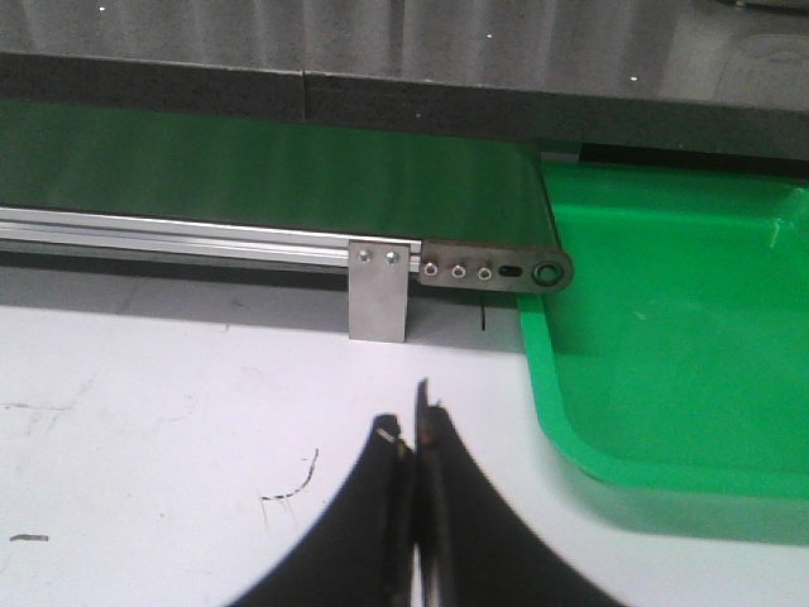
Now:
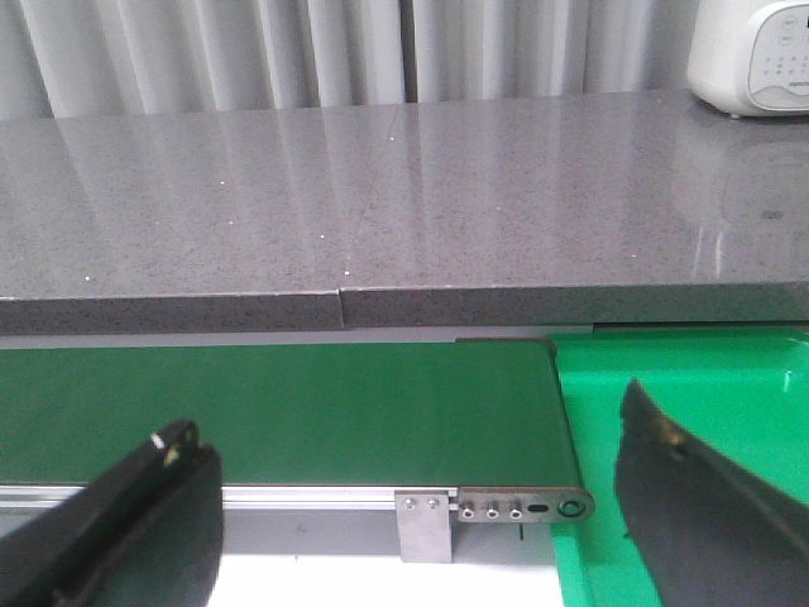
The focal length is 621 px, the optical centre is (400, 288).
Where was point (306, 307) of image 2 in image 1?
[264, 90]
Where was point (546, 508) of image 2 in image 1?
[519, 272]
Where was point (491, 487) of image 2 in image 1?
[460, 241]
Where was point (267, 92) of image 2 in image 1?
out of view
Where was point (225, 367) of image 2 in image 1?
[162, 128]
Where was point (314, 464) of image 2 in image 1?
[256, 210]
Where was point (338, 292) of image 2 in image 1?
[301, 74]
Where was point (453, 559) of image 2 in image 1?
[406, 339]
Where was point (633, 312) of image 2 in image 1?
[627, 133]
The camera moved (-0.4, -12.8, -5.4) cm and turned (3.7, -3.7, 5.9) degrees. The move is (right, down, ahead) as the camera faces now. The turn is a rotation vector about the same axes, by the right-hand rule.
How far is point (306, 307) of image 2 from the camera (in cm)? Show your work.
Same point in image 1: (264, 90)
Lens distortion: small
Without the rotation = (264, 90) rotated by (-3.7, 3.7, -5.9) degrees = (290, 148)
Disparity in y = 148 - 307 = -159 px
Pixels from centre = 148 - 288 = -140 px
Depth = (focal length · move down - pixels from centre · move ahead) / disparity = (621 · (-12.8) - (-140) · (-5.4)) / (-159) = (-7948.8 - 756) / (-159) = -8704.8 / (-159) = 54.7 cm
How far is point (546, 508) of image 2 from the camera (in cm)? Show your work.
Same point in image 1: (519, 272)
Lens distortion: small
Without the rotation = (519, 272) rotated by (-3.7, 3.7, -5.9) degrees = (561, 298)
Disparity in y = 298 - 508 = -210 px
Pixels from centre = 298 - 288 = 10 px
Depth = (focal length · move down - pixels from centre · move ahead) / disparity = (621 · (-12.8) - 10 · (-5.4)) / (-210) = (-7948.8 - (-54)) / (-210) = -7894.8 / (-210) = 37.6 cm
